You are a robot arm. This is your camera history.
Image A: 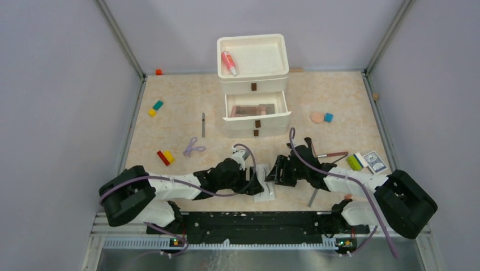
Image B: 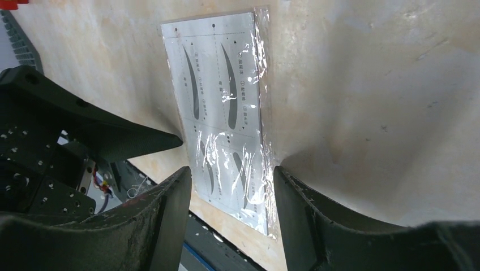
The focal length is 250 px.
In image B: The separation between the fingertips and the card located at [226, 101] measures 44 mm.
